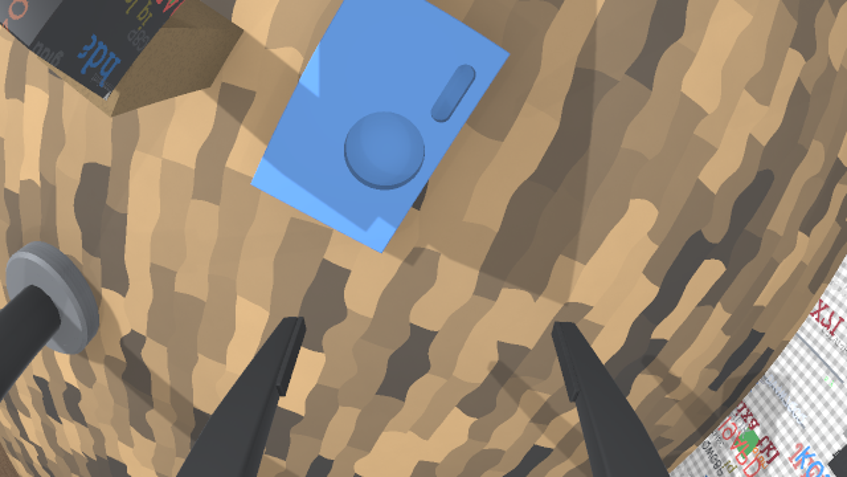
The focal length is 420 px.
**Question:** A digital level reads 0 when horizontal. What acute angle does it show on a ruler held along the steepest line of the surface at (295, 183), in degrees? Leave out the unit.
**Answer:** 0

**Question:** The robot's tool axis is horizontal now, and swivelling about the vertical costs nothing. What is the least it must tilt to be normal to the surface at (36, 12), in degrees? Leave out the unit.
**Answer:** 63

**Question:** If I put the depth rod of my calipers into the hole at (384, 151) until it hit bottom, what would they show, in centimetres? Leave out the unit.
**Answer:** 0.7

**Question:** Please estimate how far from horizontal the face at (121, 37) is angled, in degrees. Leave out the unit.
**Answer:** 90

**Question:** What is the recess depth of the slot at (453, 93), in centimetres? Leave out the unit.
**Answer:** 0.6

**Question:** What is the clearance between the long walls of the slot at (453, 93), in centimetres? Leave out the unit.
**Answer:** 0.9

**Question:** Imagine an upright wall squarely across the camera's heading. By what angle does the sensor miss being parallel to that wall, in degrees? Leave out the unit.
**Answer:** 64

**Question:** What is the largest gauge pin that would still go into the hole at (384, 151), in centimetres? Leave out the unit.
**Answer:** 3.7

